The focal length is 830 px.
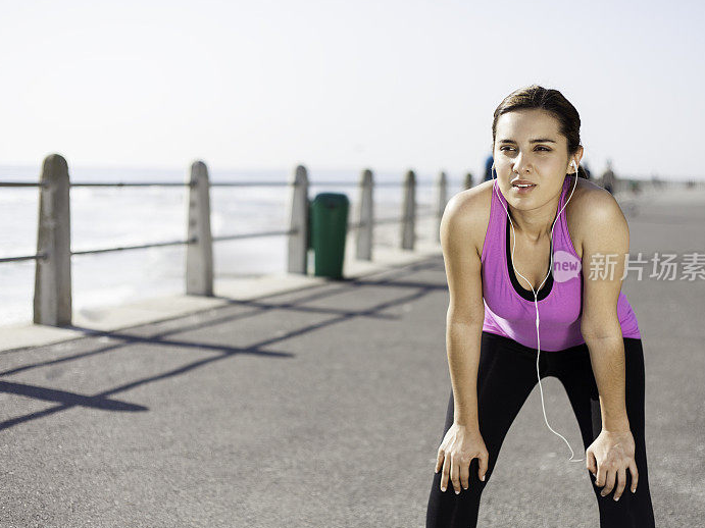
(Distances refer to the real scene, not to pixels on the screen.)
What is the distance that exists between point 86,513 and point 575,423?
270 centimetres

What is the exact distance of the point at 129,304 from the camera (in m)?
8.27

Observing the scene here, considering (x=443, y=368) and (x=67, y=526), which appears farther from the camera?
(x=443, y=368)

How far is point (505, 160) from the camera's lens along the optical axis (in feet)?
7.02

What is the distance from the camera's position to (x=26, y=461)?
388 centimetres

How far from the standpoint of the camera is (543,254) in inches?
88.3

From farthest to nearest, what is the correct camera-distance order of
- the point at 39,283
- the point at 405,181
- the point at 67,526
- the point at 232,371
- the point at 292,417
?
the point at 405,181
the point at 39,283
the point at 232,371
the point at 292,417
the point at 67,526

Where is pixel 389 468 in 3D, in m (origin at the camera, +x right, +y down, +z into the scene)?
(0.17, 0.97, 3.93)

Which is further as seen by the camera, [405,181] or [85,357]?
[405,181]

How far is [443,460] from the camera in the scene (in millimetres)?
2279

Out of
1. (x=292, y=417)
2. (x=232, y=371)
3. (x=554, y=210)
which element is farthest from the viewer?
(x=232, y=371)

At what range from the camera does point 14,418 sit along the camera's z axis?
452 cm

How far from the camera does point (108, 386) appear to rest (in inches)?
206

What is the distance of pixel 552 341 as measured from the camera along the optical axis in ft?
7.79

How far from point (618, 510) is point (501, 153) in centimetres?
98

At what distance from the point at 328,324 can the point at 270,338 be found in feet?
2.80

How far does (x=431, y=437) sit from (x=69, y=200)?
13.7ft

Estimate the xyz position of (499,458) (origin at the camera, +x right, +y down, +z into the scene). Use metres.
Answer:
(0.73, 0.96, 4.10)

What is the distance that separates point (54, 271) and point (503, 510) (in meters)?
4.84

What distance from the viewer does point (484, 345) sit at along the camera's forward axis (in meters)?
2.46

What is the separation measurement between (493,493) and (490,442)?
141cm

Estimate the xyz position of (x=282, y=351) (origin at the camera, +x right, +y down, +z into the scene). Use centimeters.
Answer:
(-54, 68, 644)

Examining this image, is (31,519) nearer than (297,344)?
Yes
